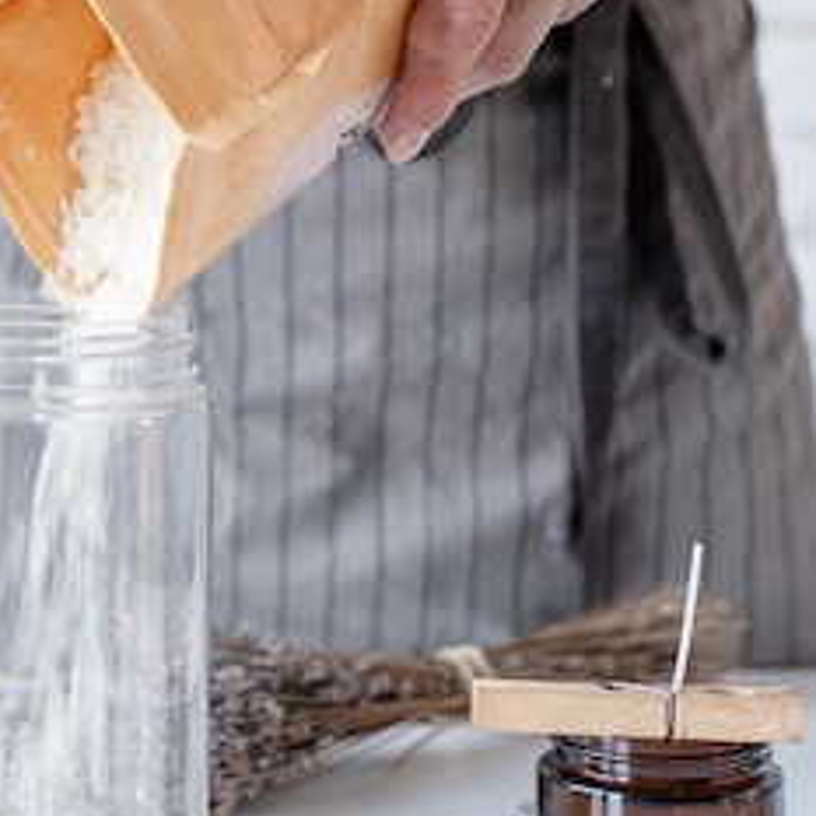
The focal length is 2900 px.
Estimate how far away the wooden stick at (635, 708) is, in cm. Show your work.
Edges: (468, 708), (805, 716)
Physical span ≈ 9.2 cm
Apparent span = √((805 - 468)² + (716 - 708)²) = 337 px
Depth = focal length · physical span / apparent span = 2900 · 9.2 / 337 = 79.2 cm
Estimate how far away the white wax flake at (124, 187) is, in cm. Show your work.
Edges: (131, 67), (93, 320)
Physical span ≈ 7.7 cm
Apparent span = √((131 - 93)² + (320 - 67)²) = 256 px
Depth = focal length · physical span / apparent span = 2900 · 7.7 / 256 = 87.2 cm
